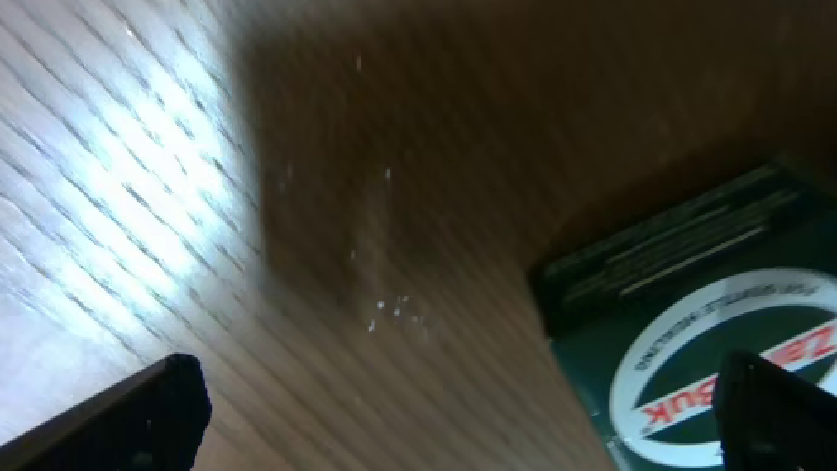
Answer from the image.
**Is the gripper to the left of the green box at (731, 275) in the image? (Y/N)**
Y.

